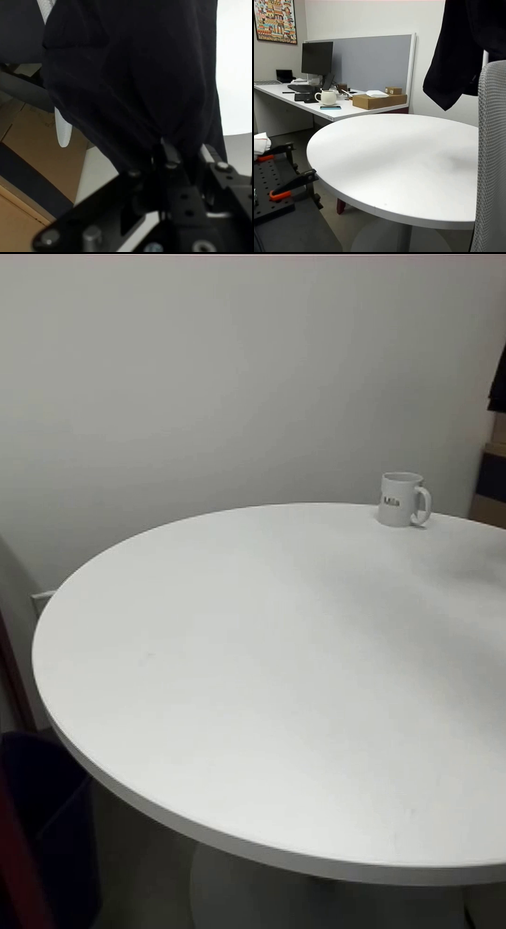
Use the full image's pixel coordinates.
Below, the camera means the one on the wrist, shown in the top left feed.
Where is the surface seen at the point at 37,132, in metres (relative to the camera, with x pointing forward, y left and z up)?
(1.371, 0.464, -0.032)

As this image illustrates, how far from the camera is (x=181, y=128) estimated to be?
15.7 centimetres

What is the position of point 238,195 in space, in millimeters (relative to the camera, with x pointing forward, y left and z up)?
(99, -44, -27)

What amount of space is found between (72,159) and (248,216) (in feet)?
4.955

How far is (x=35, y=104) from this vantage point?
0.969 metres

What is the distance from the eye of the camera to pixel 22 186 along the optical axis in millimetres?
1150

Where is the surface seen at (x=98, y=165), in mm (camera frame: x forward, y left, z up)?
(1550, 164, -235)

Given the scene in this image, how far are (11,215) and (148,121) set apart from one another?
110.5 centimetres

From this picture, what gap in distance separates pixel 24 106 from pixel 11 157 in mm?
314

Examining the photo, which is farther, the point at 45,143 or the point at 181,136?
the point at 45,143

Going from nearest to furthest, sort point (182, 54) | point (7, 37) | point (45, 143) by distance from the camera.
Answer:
point (182, 54) < point (7, 37) < point (45, 143)

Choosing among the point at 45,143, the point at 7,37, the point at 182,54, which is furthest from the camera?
the point at 45,143

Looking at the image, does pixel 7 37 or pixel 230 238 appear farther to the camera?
pixel 7 37

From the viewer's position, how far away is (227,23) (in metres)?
0.670

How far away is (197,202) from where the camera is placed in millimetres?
93

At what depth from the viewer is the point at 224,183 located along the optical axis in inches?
4.59

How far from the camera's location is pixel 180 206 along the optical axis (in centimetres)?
9.2

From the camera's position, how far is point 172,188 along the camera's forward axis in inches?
4.09

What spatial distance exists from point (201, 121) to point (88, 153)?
157.4 cm

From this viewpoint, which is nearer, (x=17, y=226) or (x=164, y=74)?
(x=164, y=74)

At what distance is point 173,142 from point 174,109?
0.020 meters

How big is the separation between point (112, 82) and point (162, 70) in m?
0.034

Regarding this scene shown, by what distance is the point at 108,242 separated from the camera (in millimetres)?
92
